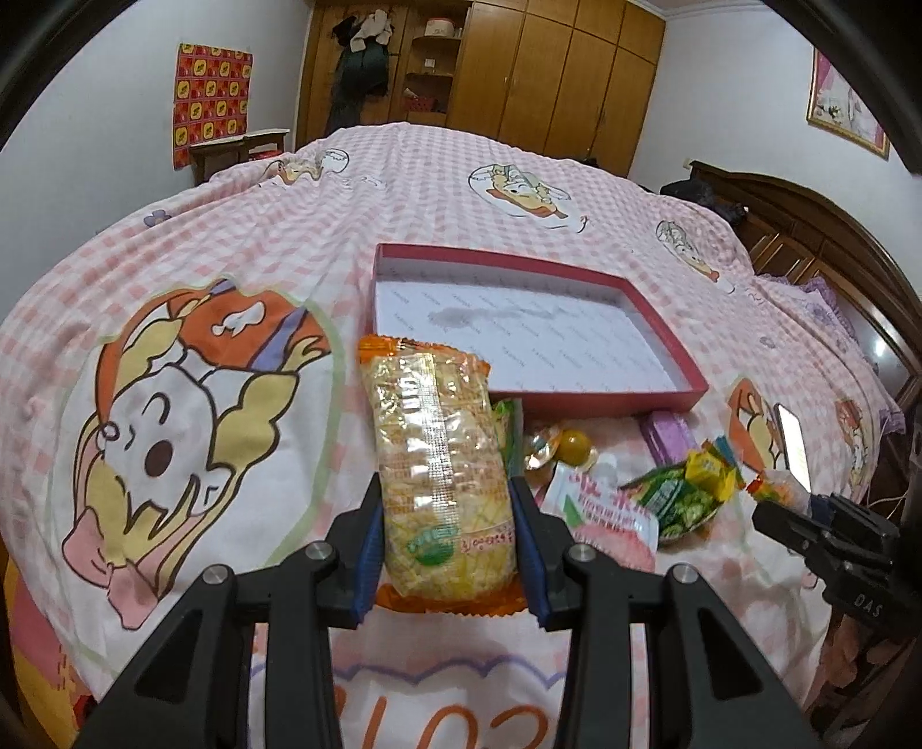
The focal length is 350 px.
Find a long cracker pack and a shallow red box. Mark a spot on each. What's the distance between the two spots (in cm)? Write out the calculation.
Long cracker pack: at (431, 456), depth ≈ 10.4 cm
Shallow red box: at (611, 397), depth ≈ 22.3 cm
Offset in the image plane ≈ 11.9 cm
Depth offset = 22.3 - 10.4 = 11.9 cm
Distance = √(offset in the image plane² + depth offset²) = √(11.9² + 11.9²) = 16.8 cm
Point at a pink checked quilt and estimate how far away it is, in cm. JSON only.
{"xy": [241, 230], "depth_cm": 33.9}
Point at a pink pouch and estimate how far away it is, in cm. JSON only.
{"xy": [611, 512], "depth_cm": 16.4}
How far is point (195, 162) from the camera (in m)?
1.321
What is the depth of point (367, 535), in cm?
8.5
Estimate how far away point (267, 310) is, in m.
0.242
